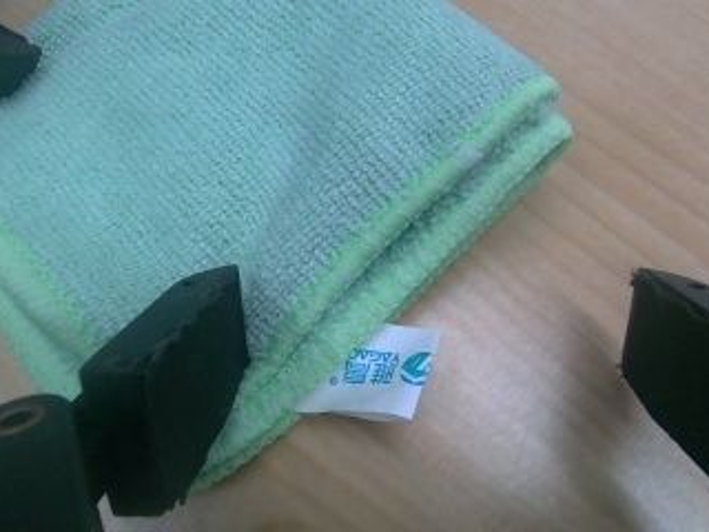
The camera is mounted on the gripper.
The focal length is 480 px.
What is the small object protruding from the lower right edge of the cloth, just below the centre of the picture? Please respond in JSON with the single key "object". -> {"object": "white fabric tag"}
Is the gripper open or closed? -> Open
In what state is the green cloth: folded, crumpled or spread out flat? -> Folded
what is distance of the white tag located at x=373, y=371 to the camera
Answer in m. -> 0.089 m
